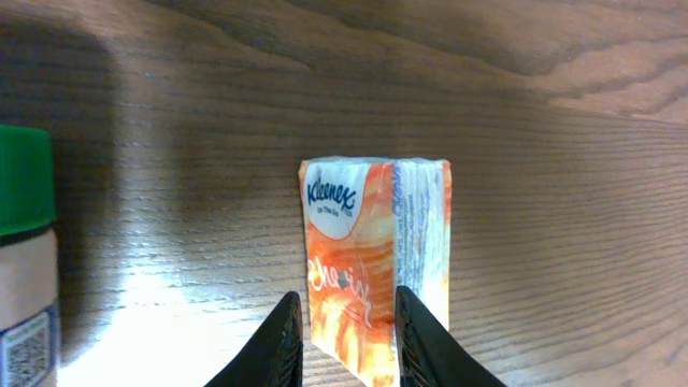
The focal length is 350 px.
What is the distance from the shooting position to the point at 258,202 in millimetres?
134

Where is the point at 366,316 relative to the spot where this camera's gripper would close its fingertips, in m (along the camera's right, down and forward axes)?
(0.008, 0.003, 0.010)

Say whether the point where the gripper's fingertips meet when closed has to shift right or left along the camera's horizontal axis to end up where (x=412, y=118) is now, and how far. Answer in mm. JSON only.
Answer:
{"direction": "right", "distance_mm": 32}

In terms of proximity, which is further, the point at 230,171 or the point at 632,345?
the point at 632,345

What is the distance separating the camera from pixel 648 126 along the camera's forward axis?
229mm

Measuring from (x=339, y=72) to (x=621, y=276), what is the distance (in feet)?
0.768

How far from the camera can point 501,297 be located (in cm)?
18.9

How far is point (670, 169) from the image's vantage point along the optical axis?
9.55 inches

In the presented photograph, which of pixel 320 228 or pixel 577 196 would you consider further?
pixel 577 196

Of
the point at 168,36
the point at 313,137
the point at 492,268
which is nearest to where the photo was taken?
the point at 168,36

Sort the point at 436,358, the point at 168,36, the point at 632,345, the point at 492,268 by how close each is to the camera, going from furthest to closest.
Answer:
1. the point at 632,345
2. the point at 492,268
3. the point at 168,36
4. the point at 436,358

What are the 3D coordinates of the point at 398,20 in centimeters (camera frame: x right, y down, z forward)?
(2.5, -7.4, 15.1)

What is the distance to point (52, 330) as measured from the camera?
0.084 metres

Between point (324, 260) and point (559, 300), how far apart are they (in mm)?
168

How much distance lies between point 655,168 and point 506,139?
0.458 ft

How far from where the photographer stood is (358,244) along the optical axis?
10.5 centimetres

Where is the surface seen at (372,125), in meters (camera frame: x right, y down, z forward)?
(0.014, -0.029, 0.150)

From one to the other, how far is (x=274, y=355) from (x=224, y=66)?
0.102m

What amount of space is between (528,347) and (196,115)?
0.702 feet

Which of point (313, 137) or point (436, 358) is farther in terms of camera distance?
point (313, 137)

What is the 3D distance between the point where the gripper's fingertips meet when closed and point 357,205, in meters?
0.033

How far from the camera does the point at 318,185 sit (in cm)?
12.0

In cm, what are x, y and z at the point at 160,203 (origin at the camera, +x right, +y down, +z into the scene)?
(-6.3, 0.4, 12.1)

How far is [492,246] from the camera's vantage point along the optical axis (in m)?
0.184

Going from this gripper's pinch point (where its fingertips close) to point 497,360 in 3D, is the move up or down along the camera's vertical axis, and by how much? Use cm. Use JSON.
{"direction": "down", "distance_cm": 5.9}

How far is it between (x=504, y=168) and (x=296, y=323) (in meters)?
0.144

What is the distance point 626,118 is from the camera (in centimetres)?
21.9
